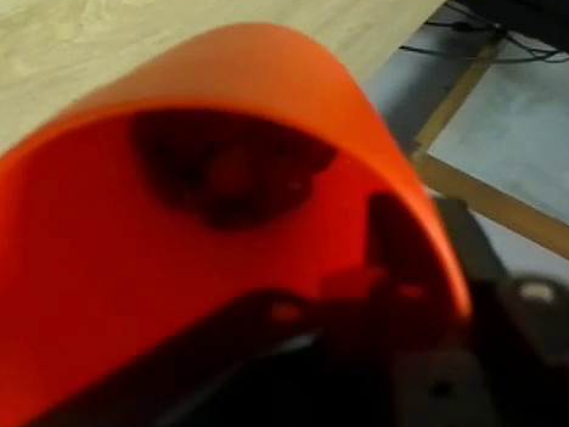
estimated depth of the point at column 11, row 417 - 15.6 cm
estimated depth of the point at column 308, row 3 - 65.2 cm
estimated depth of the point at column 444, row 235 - 13.8 cm
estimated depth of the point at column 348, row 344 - 12.4 cm
